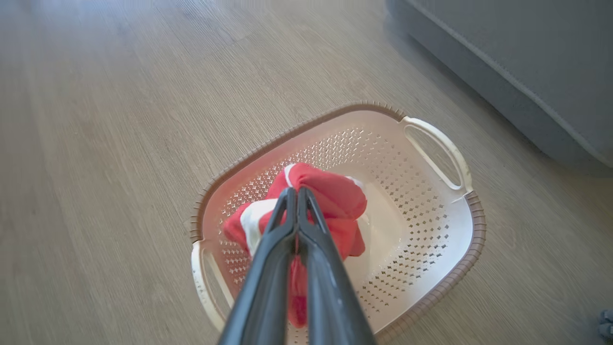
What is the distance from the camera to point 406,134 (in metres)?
0.30

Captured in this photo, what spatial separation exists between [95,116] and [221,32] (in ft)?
1.12

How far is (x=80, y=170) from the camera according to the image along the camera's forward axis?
455 millimetres

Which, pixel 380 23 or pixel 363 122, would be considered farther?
pixel 380 23

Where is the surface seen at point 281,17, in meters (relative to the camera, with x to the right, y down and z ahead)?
(-0.057, -0.367, 0.580)

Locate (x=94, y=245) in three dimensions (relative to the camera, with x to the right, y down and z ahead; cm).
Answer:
(-37.5, 14.4, 40.7)

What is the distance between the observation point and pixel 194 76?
0.52m

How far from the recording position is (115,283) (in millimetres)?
384

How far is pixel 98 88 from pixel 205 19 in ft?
0.98

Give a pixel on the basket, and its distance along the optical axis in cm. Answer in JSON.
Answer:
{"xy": [471, 225], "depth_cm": 24.9}

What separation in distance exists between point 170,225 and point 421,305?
401 millimetres

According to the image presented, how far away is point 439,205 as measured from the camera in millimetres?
300

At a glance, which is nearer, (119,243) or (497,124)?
(119,243)

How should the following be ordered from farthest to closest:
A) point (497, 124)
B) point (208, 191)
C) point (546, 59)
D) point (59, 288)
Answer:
point (497, 124) > point (59, 288) > point (546, 59) > point (208, 191)

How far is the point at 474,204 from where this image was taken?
25.1cm

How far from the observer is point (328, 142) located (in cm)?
34.6

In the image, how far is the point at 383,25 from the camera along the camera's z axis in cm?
56.4

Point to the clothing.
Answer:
(335, 198)

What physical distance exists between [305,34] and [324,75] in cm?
13.0
